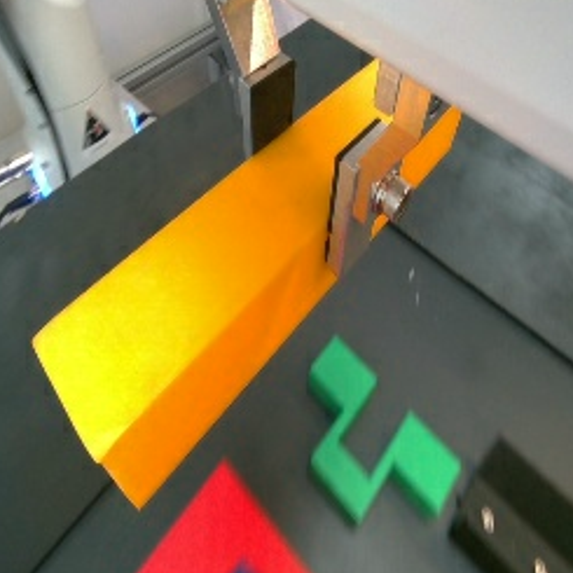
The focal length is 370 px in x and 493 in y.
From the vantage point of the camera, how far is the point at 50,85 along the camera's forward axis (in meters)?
0.407

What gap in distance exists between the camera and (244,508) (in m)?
0.315

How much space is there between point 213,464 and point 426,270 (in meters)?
0.341

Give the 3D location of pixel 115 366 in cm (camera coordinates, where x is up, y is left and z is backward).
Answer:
(-1.8, 5.1, -10.7)

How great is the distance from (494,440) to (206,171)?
395 mm

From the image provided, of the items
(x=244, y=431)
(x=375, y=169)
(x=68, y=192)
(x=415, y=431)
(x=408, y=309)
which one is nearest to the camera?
(x=375, y=169)

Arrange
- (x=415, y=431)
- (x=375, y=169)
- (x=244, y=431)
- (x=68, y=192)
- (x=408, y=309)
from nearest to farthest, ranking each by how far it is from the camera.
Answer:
1. (x=375, y=169)
2. (x=68, y=192)
3. (x=415, y=431)
4. (x=244, y=431)
5. (x=408, y=309)

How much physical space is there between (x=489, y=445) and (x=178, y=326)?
0.403 m

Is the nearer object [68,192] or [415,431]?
[68,192]

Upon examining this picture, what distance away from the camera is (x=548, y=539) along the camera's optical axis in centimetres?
35.0

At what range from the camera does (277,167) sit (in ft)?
0.502

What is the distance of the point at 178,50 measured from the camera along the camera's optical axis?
80.8 centimetres

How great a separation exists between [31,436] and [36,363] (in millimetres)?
50

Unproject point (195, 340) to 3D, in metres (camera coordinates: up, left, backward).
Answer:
(-0.012, 0.028, -0.113)

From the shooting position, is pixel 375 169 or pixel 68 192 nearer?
pixel 375 169

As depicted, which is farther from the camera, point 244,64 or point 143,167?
point 143,167

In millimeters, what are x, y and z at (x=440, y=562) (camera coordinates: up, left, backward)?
(-197, -147, -348)

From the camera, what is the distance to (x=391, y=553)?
35.1cm

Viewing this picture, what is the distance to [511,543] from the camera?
35.1cm

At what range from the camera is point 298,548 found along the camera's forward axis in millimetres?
351

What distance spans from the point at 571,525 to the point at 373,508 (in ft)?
0.585

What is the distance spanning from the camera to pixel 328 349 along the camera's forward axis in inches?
16.49

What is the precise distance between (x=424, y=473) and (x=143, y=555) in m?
0.276
